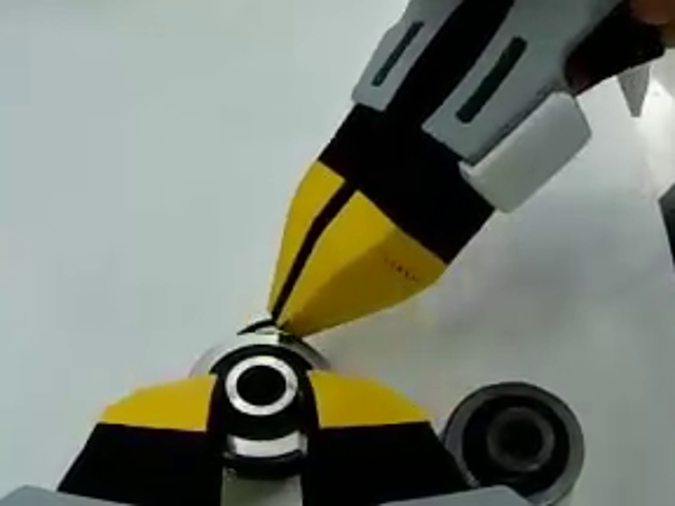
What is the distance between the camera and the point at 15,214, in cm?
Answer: The camera is 20.3 centimetres from the point at 15,214.
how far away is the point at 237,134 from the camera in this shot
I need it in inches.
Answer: It's roughly 10.3 inches from the lens.
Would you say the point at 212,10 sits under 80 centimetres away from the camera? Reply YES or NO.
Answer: YES
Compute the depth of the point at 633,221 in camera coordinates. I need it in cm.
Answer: I'd say 21.7 centimetres.
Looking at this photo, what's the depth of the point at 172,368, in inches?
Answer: The point at 172,368 sits about 6.1 inches away.
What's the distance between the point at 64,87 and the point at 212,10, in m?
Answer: They're about 0.193 metres apart.
